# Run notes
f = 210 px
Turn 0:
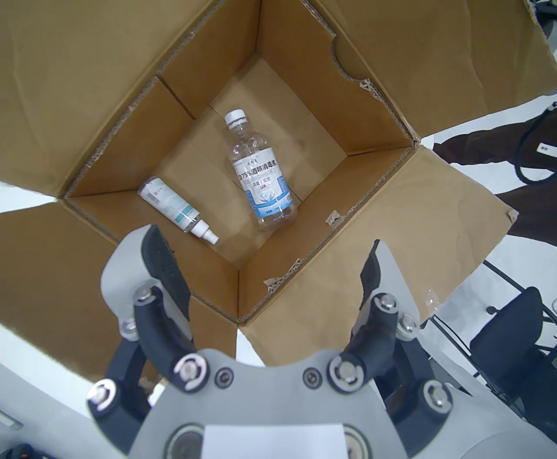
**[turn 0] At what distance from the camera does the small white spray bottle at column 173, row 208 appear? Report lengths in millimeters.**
317mm.

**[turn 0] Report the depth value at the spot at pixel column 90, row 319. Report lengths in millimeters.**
135mm.

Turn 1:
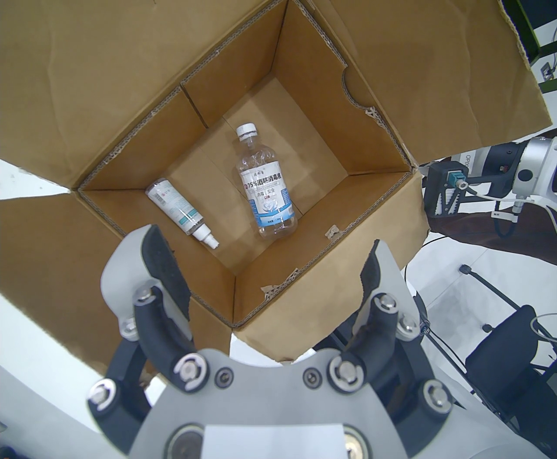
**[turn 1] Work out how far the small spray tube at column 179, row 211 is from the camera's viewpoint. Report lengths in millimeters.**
326mm.

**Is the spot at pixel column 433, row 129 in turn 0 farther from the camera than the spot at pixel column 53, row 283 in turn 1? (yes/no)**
Yes.

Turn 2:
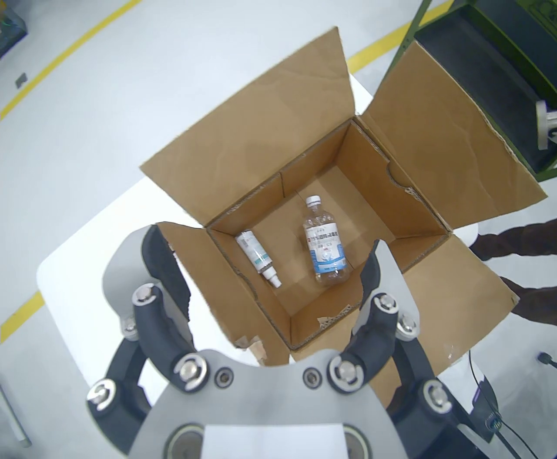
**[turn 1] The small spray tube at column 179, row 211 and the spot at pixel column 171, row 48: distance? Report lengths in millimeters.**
210mm.

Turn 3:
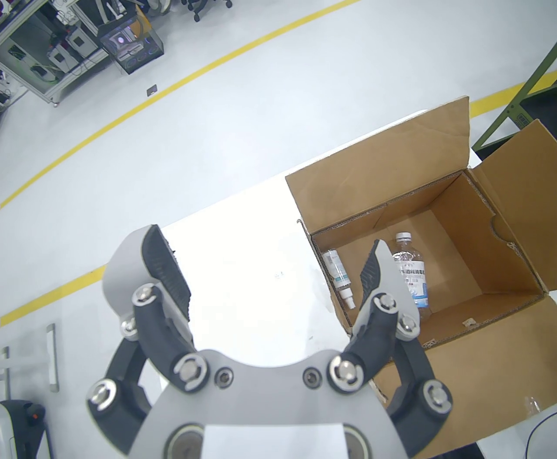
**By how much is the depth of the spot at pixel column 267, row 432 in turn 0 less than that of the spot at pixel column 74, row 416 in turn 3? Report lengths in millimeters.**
1194mm.

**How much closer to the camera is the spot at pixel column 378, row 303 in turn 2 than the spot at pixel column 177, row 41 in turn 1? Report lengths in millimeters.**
87mm.

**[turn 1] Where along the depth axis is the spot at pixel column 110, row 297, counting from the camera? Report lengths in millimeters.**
82mm.

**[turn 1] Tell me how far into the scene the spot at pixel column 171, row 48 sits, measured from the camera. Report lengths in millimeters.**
170mm.

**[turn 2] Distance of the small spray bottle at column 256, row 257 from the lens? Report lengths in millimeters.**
434mm.

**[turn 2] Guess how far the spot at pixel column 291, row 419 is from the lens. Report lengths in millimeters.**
50mm.

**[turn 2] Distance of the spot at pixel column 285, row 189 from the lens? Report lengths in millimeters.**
422mm.

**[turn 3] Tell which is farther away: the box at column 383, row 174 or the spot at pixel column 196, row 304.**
The spot at pixel column 196, row 304.

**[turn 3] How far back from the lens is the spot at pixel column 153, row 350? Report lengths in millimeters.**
67mm.

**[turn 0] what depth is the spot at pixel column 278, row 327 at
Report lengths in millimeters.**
239mm.

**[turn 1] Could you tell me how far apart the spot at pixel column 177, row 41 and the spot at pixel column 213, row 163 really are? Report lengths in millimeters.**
191mm.

